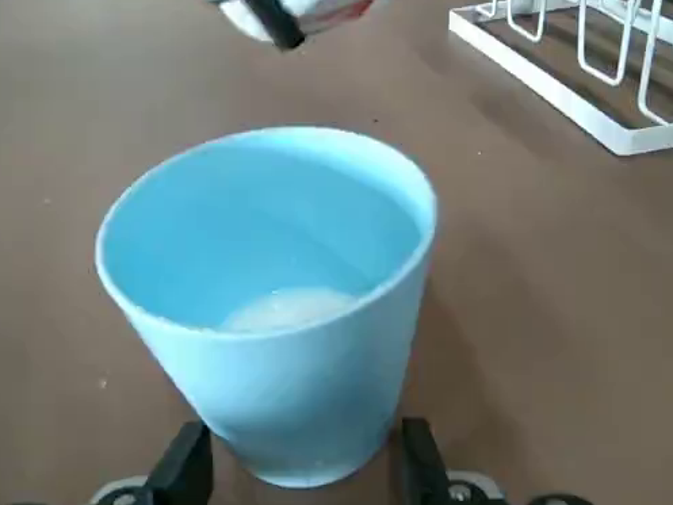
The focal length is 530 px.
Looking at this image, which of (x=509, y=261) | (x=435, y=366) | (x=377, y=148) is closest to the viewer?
(x=377, y=148)

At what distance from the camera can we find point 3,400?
18.7 centimetres

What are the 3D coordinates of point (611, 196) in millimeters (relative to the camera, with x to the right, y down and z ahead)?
(131, -27, 248)

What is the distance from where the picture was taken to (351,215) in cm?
14.9

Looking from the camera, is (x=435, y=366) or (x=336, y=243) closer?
(x=336, y=243)

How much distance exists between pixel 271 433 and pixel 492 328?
0.10 m

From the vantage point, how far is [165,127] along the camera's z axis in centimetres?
34.1

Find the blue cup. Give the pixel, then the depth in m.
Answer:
(297, 332), 0.091 m

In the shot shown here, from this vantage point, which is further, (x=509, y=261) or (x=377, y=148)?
(x=509, y=261)

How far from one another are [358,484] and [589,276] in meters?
0.13

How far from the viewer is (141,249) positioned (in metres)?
0.13

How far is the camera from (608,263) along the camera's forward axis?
21.5cm

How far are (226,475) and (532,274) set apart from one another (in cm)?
14.0

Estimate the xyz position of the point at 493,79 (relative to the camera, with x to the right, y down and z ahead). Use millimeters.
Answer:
(107, -119, 357)

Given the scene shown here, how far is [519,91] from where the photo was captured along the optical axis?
0.34m

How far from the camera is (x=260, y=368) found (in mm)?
99

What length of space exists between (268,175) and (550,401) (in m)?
0.12

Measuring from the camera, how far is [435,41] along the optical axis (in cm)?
41.7
